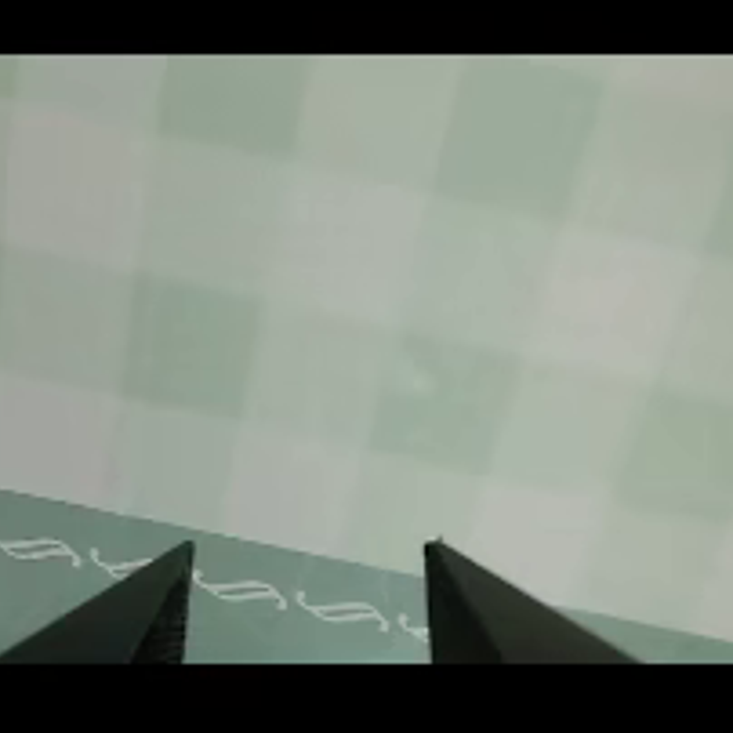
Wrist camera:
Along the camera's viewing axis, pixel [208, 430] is 27.0 cm out.
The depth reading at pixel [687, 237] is 25.9 cm.
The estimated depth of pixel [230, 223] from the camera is 25.3 cm.
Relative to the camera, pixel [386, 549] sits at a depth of 28.2 cm.
